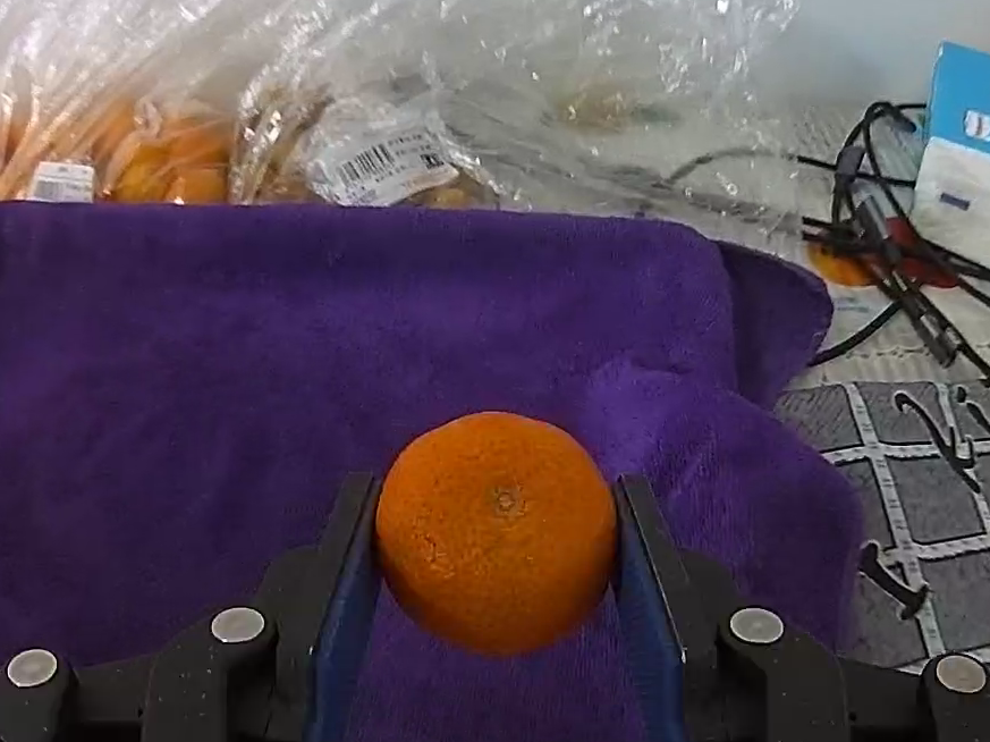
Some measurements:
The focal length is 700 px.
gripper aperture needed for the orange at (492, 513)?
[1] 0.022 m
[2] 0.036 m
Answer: [2]
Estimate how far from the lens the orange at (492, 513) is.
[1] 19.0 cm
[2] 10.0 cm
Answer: [2]
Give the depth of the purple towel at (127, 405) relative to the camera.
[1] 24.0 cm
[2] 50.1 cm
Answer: [1]
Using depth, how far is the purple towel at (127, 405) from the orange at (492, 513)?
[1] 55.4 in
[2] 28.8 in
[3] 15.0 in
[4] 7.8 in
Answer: [4]
